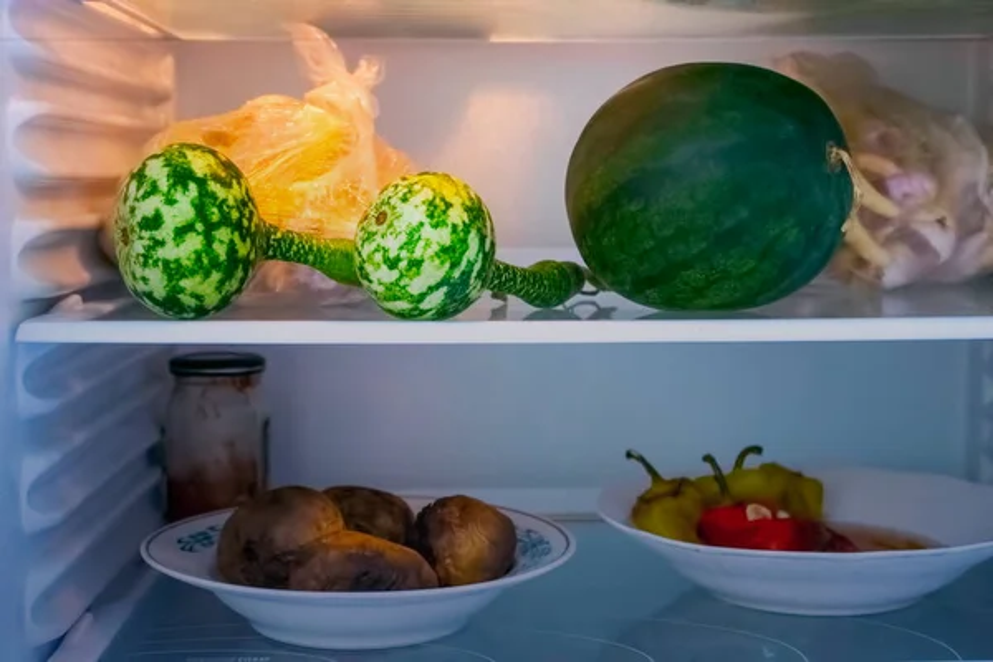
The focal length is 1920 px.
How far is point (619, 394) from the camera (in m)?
1.309
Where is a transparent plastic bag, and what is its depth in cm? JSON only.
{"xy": [305, 154], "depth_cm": 111.8}
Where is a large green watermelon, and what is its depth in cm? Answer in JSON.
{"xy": [709, 189], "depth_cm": 100.8}
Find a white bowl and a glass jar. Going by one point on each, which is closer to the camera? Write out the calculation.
White bowl: pixel (350, 608), depth ≈ 102.2 cm
Glass jar: pixel (214, 434), depth ≈ 122.5 cm
Depths: 102.2 < 122.5
Closer: white bowl
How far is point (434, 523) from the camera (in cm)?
108.3
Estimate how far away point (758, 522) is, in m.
1.126
